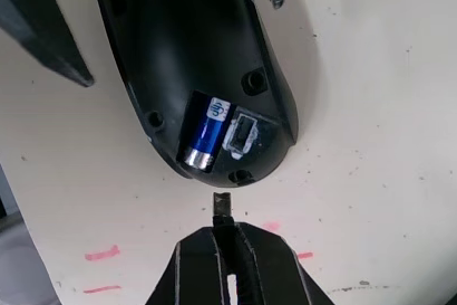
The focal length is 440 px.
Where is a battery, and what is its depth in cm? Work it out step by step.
Pixel: (206, 141)
Edge pixels: (195, 167), (222, 101)
Apparent span = √((222 - 195)² + (167 - 101)²) = 71 px
True span ≈ 2.7 cm
Distance = focal length · true span / apparent span = 440 · 2.7 / 71 = 16.7 cm
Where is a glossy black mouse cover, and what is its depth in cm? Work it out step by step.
Pixel: (206, 85)
Edge pixels: (126, 86), (264, 34)
Apparent span = √((264 - 126)² + (86 - 34)²) = 147 px
True span ≈ 5.6 cm
Distance = focal length · true span / apparent span = 440 · 5.6 / 147 = 16.8 cm
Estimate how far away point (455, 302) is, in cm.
18.2
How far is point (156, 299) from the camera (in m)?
0.072
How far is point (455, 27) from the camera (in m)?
0.154
